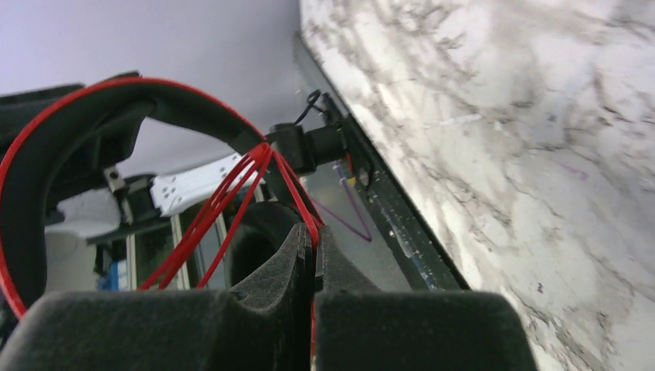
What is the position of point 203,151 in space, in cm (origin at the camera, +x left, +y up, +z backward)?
(32.1, 9.3, -85.3)

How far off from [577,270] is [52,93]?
1.211ft

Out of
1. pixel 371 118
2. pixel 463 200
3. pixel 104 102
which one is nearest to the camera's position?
pixel 104 102

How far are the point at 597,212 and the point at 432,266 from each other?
0.24m

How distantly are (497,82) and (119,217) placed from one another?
54.9 cm

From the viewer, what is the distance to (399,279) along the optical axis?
543mm

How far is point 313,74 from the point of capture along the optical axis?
0.66 meters

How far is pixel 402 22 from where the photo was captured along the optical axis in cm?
33.3

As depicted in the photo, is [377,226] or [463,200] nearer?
[463,200]

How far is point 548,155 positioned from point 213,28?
0.63 meters

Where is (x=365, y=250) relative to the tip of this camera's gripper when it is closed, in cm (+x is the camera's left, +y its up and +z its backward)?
(-7.9, -10.7, -53.0)

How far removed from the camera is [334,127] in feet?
1.87

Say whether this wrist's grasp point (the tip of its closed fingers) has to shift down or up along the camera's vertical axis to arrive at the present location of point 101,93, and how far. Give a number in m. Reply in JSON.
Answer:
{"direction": "up", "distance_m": 0.068}

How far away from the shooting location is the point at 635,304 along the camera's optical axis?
0.20 metres

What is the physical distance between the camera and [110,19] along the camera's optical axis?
0.57 m

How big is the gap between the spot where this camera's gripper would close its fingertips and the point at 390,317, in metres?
0.12

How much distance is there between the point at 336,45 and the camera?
0.52m

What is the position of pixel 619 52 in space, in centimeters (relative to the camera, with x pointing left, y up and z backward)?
(-14.6, 6.8, -16.7)

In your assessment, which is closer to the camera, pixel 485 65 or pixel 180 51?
pixel 485 65

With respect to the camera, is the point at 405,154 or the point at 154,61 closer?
the point at 405,154

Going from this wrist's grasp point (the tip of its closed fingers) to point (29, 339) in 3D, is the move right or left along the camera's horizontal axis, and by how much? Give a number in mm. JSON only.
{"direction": "left", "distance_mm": 23}

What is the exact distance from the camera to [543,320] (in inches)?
10.69

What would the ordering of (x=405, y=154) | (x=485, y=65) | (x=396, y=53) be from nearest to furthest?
(x=485, y=65), (x=396, y=53), (x=405, y=154)

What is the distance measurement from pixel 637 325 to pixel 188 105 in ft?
0.99

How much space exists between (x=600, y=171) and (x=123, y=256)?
9.148 feet

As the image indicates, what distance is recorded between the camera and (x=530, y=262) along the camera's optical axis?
0.27 m

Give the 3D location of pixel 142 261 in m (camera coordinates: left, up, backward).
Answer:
(1.295, -0.513, -2.307)
